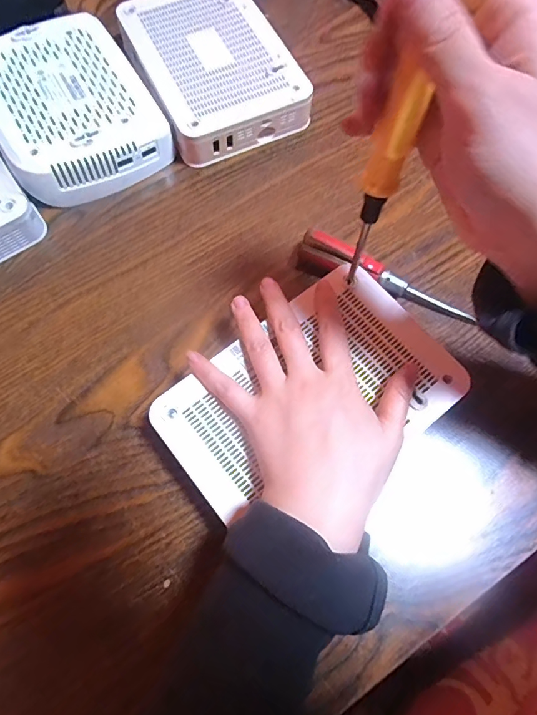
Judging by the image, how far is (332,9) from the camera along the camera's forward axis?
43.6 cm

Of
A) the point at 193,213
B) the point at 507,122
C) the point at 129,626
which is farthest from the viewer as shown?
the point at 193,213

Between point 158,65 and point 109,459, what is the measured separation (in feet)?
1.077

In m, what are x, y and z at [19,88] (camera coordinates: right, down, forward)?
(-0.201, -0.217, 0.347)

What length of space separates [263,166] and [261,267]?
100 mm

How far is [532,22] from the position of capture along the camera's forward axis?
157 mm

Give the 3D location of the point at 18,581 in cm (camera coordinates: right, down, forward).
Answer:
(-15.2, 13.6, 25.2)

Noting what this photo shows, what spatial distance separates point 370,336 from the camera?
0.963ft

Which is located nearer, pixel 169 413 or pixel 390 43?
pixel 390 43

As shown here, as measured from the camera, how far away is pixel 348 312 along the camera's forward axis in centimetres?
29.8

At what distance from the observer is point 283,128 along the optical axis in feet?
1.249

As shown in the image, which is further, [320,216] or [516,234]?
[320,216]

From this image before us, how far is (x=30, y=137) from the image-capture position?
33.0cm

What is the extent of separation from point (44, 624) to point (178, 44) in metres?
0.452

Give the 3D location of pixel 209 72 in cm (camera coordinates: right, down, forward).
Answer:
(-5.0, -24.0, 37.0)

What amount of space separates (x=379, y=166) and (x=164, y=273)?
181mm

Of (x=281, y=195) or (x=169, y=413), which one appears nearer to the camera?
(x=169, y=413)

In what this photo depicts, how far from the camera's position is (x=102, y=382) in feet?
0.995

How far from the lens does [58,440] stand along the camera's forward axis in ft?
0.935

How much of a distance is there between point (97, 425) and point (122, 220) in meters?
0.169

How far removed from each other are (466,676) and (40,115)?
1.605 feet

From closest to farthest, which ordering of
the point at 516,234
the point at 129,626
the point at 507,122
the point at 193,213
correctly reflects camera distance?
the point at 507,122
the point at 516,234
the point at 129,626
the point at 193,213

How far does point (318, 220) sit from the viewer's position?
361mm
